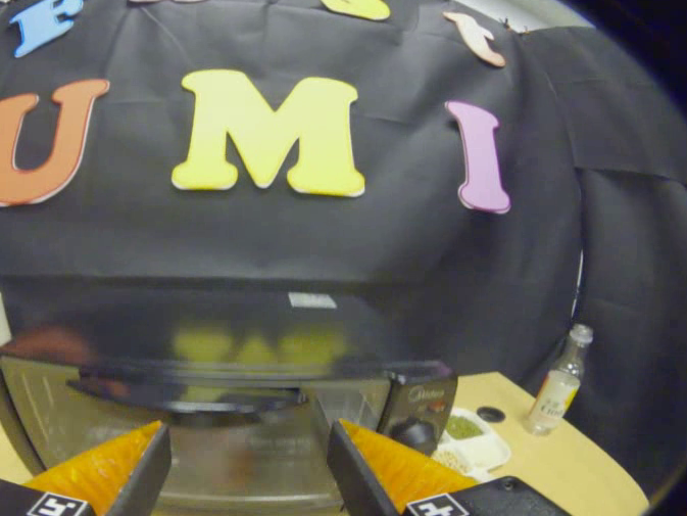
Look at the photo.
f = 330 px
Q: What's the distance from my viewpoint to the point at (249,181)?
a) 112 cm
b) 228 cm
c) 55 cm
d) 461 cm
A: c
Q: What's the distance from my viewpoint to the point at (243,165)?
a) 55 cm
b) 88 cm
A: a
Q: What's the distance from my viewpoint to the point at (420,263)?
a) 67 cm
b) 45 cm
A: a
Q: What's the distance from my viewpoint to the point at (187,184)?
a) 11 cm
b) 51 cm
c) 24 cm
d) 110 cm
A: b
Q: What's the distance from my viewpoint to the point at (45,97)?
a) 37 cm
b) 20 cm
A: a
Q: What's the distance from my viewpoint to the point at (54,93)?
a) 80 cm
b) 38 cm
c) 167 cm
d) 18 cm
A: b
Q: Find out if the point at (423,385) is farther than 30 cm from the camera
a) Yes
b) No
A: b
Q: How far are the point at (420,263) and the point at (54,93) from each other?
a) 255 cm
b) 86 cm
c) 50 cm
d) 148 cm
A: b
